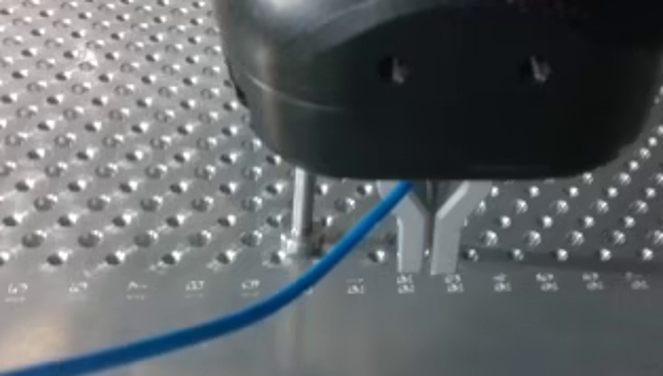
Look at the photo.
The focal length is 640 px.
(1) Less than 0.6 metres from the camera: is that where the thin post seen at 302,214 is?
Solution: yes
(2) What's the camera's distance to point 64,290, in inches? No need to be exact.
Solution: Around 9 inches.
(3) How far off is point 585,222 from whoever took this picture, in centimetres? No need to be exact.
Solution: That's 29 centimetres.
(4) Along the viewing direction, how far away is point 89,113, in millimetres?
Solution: Looks like 311 millimetres.
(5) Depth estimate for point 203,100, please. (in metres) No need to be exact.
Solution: Depth: 0.33 metres.
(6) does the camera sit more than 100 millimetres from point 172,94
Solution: yes
